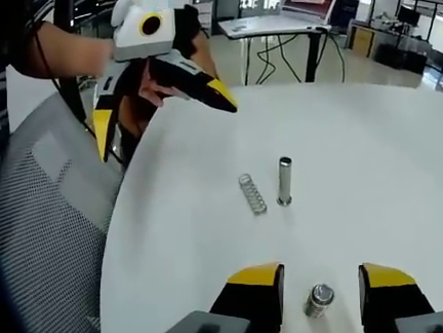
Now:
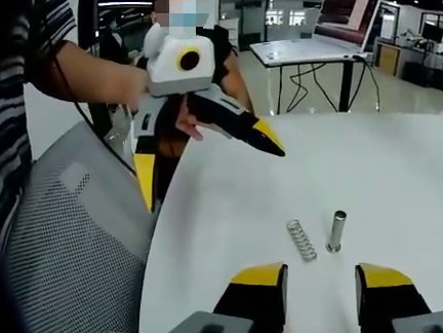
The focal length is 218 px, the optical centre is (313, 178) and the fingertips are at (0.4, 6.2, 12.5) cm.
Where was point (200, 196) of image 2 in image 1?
[161, 162]
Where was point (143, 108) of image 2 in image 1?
[106, 73]
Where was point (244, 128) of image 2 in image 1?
[200, 88]
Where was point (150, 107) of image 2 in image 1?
[113, 71]
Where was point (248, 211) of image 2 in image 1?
[204, 171]
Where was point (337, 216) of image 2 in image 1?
[282, 162]
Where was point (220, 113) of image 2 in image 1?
[179, 76]
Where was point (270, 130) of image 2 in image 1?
[226, 90]
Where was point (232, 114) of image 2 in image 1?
[189, 75]
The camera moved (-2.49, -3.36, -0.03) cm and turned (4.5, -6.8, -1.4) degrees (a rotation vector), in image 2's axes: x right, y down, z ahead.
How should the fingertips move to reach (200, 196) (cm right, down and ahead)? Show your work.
Match in image 1: (161, 162)
Lens distortion: too large to triangulate
Estimated depth: about 28.8 cm
Right of the camera: about -16.6 cm
Down from the camera: about 2.7 cm
Offset = (right, down, depth) - fingertips = (-16.6, 2.7, 28.8) - (0.4, 6.2, 12.5) = (-17.0, -3.5, 16.3) cm
Between the fingers? no
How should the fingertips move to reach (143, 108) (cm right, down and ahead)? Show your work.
Match in image 1: (106, 73)
Lens distortion: too large to triangulate
Estimated depth: about 14.6 cm
Right of the camera: about -15.6 cm
Down from the camera: about -6.4 cm
Offset = (right, down, depth) - fingertips = (-15.6, -6.4, 14.6) - (0.4, 6.2, 12.5) = (-16.0, -12.6, 2.1) cm
Between the fingers? no
